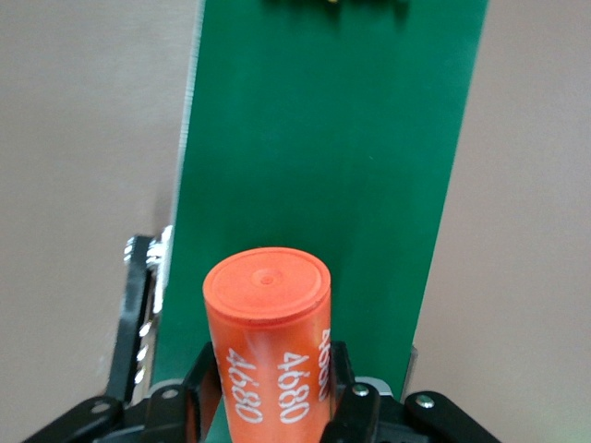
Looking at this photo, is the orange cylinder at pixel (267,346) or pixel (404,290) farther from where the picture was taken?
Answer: pixel (404,290)
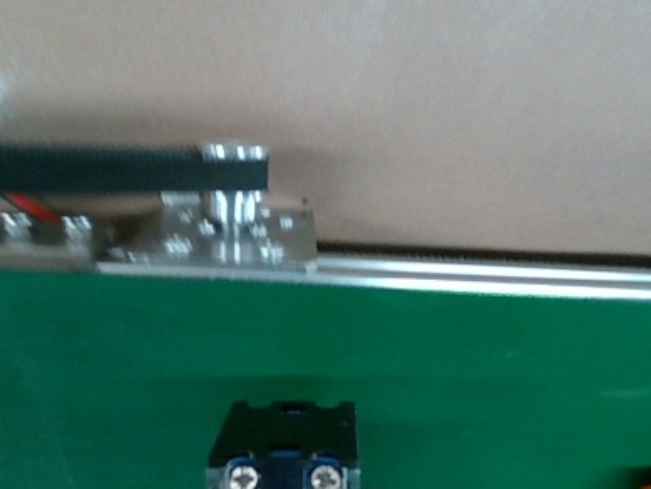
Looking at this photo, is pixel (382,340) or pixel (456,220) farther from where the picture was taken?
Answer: pixel (456,220)
